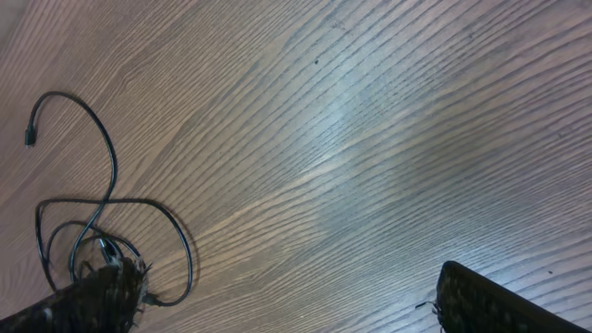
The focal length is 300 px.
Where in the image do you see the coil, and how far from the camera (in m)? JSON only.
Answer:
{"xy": [104, 236], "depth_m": 0.417}

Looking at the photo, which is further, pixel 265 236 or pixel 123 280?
pixel 265 236

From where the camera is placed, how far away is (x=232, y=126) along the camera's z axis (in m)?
0.33

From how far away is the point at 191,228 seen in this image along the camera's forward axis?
368 mm

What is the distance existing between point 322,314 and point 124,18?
1.333ft

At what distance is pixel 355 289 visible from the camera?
1.031 ft

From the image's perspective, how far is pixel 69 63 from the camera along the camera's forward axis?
0.38 m

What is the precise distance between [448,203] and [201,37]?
0.974ft

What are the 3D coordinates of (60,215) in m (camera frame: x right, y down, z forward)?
(-0.345, 0.075, 0.441)

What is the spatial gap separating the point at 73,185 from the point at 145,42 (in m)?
0.23

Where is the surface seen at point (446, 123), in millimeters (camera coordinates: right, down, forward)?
(133, -36, 260)

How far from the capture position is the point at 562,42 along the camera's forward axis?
225mm

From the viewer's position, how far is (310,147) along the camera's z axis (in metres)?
0.30

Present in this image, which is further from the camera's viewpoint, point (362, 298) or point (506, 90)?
point (362, 298)

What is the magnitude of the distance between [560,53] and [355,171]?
0.596 ft

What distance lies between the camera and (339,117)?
28.8cm

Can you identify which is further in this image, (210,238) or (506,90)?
(210,238)

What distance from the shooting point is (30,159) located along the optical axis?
43.9 centimetres
